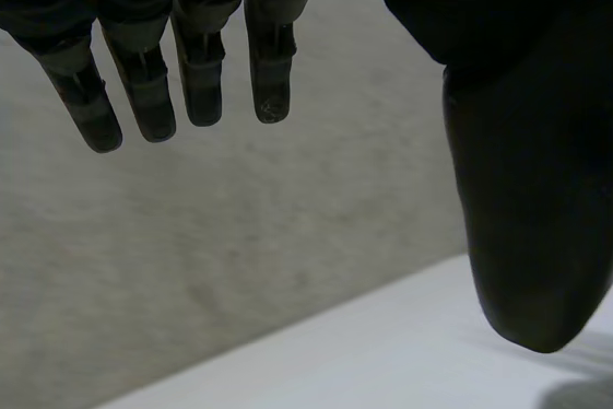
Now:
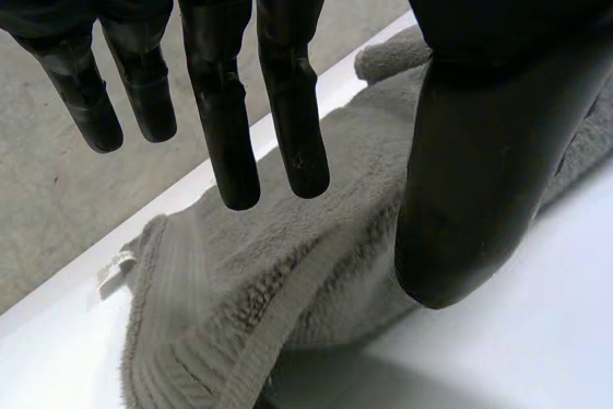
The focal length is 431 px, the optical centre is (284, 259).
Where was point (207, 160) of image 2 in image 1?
[193, 369]
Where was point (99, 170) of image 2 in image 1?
[83, 355]
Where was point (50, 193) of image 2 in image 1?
[23, 367]
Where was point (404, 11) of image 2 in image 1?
[421, 268]
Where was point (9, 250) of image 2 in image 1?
out of view
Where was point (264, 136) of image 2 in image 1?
[256, 368]
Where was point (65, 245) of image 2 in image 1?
out of view
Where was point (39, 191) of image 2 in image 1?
[13, 364]
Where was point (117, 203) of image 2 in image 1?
[86, 392]
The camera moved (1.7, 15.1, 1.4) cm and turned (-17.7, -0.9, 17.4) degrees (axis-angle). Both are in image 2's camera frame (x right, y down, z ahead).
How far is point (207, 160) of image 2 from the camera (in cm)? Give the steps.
In image 1: (193, 369)
Lens distortion: small
With the camera's turn undone = (193, 369) rotated by (17.7, 0.9, -17.4) degrees = (219, 256)
Shift in y = 256 - 160 = 96 px
Pixels from centre = 256 - 259 = -3 px
Depth = (focal length × move down - pixels from centre × move ahead) / shift = (431 × 15.1 - (-3) × 1.4) / 96 = (6508.1 - (-4.2)) / 96 = 6512.3 / 96 = 67.8 cm
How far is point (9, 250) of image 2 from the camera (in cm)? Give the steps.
In image 1: out of view, so can't triangulate
Depth ≈ 56.6 cm
